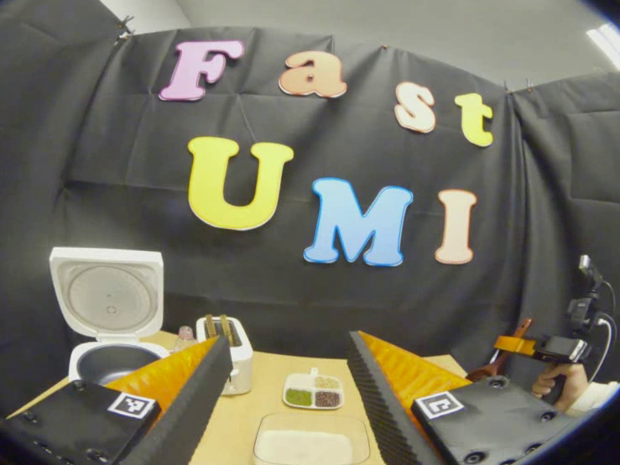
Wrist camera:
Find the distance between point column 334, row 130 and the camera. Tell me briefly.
The distance from the camera to point column 334, row 130 is 90.5 cm.
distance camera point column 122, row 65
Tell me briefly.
In this image, the depth of point column 122, row 65 is roughly 79.1 cm.
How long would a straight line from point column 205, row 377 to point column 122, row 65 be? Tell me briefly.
Measured in 3D, the distance from point column 205, row 377 to point column 122, row 65 is 145.7 cm.
